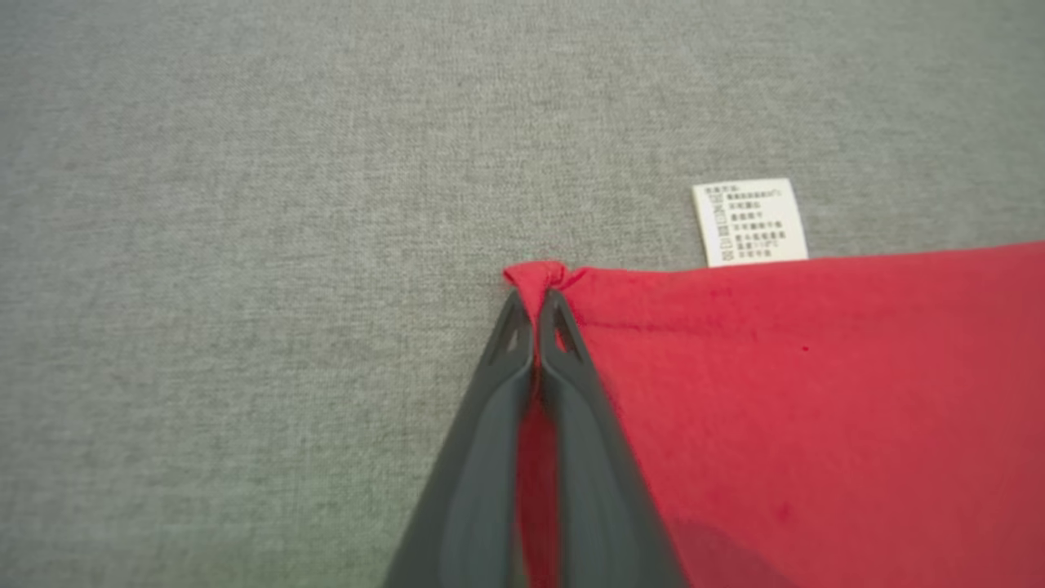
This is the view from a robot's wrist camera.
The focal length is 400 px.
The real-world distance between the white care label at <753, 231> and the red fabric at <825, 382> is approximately 4.0 centimeters.
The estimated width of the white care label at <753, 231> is 2.8 centimeters.
